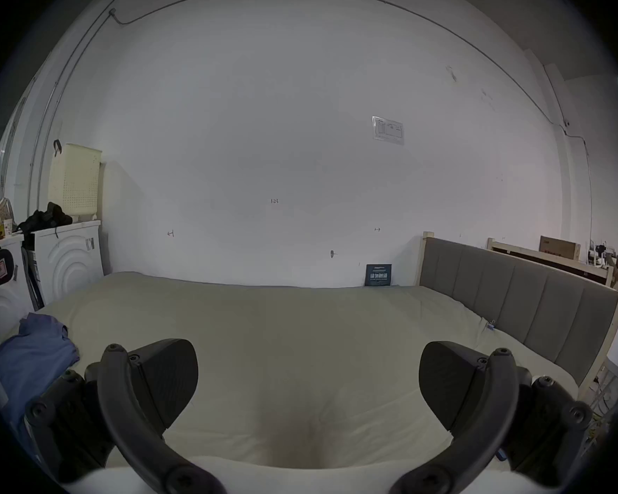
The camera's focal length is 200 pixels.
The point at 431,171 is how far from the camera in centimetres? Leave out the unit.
111.7
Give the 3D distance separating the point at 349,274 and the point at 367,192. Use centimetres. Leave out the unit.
50.1
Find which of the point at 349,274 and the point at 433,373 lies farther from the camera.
point at 349,274
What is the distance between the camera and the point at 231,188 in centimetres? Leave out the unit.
102.2
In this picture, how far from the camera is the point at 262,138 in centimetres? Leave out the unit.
99.1
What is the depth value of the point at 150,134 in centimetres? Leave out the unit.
89.6
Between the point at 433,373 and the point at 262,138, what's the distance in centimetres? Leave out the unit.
117.9
